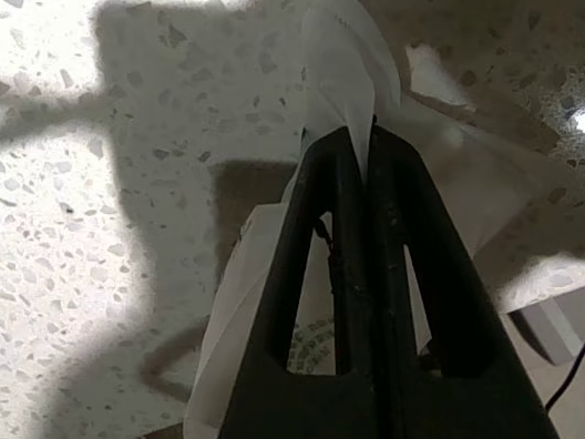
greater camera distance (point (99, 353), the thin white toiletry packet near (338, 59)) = point (99, 353)
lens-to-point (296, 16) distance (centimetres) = 13.6
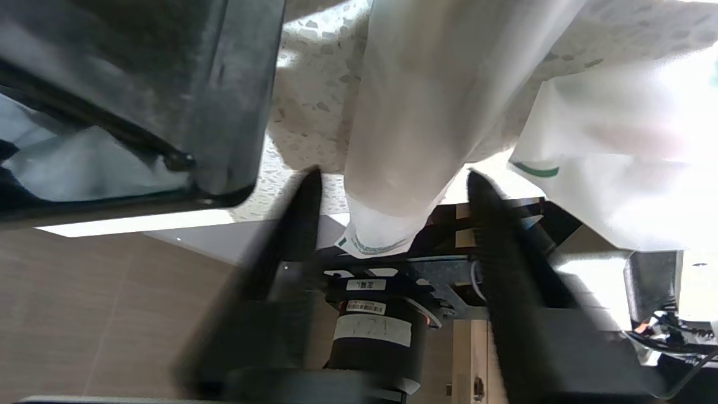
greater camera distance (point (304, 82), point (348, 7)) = point (304, 82)
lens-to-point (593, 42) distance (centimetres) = 8.5
